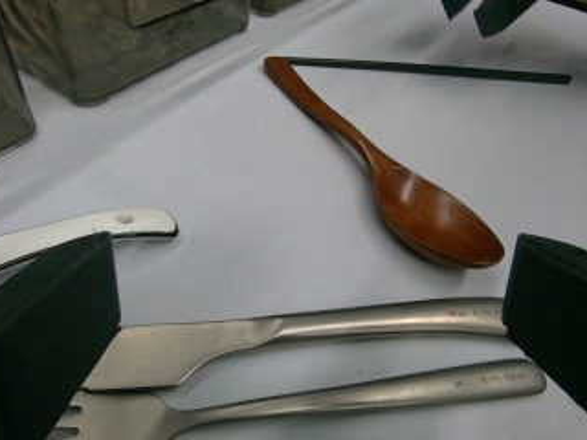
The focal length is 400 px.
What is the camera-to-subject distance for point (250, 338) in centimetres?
13.5

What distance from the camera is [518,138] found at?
0.260 metres

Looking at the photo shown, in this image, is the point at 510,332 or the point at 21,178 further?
the point at 21,178

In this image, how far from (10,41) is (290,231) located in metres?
0.181

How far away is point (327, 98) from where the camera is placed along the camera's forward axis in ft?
0.827

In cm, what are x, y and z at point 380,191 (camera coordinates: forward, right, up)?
(18.6, 4.0, 1.3)

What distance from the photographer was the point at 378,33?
329 mm

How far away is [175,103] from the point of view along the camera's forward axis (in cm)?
22.0

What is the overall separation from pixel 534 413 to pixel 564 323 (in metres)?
0.091

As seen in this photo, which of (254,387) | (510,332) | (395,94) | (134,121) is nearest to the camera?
(510,332)

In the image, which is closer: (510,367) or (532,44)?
(510,367)

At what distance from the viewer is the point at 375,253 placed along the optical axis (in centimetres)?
17.6

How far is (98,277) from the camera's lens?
0.075 meters

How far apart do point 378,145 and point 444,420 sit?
145 mm

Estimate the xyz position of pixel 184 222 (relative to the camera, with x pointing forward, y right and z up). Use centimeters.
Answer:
(16.8, -4.7, -0.1)

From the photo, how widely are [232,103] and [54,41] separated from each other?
0.093 m

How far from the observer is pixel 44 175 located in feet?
0.560
